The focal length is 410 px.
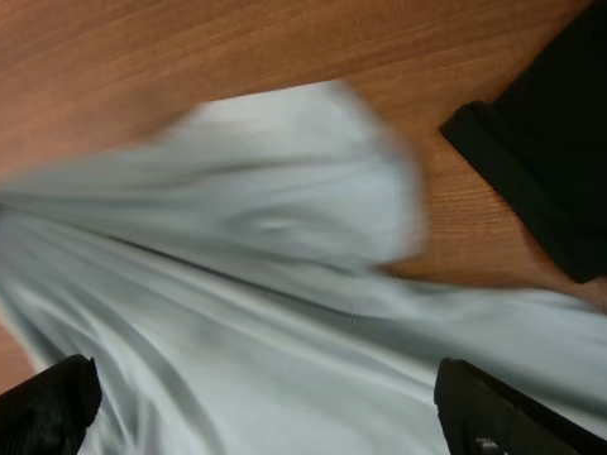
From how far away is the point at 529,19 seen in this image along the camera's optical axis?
321 millimetres

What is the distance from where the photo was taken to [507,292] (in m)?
0.30

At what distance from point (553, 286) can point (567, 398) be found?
74 millimetres

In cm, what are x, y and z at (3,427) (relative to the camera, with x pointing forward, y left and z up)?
(5.9, 4.6, -3.1)

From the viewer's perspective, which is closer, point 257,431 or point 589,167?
point 589,167

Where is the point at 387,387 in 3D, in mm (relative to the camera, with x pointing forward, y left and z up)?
(312, -62, -119)

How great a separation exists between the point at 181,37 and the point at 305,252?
243mm

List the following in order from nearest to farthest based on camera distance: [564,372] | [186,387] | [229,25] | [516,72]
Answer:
[564,372], [516,72], [186,387], [229,25]

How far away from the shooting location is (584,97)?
0.997 ft

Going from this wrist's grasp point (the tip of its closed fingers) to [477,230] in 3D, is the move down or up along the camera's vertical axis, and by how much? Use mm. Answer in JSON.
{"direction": "up", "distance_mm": 32}

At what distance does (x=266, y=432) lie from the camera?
32.7cm

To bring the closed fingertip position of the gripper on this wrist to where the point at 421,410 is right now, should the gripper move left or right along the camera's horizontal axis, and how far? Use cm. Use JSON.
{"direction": "right", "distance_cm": 9.4}

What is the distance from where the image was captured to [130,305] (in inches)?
14.40

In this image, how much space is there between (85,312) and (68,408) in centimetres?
34.1

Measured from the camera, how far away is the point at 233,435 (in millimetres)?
332

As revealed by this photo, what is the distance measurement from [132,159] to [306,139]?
0.566 ft

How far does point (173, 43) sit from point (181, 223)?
0.18 meters

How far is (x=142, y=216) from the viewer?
0.37 m

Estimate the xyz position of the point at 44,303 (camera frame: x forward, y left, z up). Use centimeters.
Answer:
(38.7, 25.9, -7.7)

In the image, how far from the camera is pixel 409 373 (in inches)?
12.21

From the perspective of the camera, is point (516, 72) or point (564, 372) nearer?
point (564, 372)

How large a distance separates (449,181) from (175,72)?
0.879 ft

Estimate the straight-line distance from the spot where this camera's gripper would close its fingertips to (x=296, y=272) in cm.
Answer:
24.2

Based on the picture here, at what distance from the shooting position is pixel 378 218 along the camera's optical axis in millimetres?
327

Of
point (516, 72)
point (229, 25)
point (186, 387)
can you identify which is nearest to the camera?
point (516, 72)

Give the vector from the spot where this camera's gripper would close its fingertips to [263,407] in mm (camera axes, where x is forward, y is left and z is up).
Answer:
(235, 24, -111)

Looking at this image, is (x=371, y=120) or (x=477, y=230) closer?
(x=477, y=230)
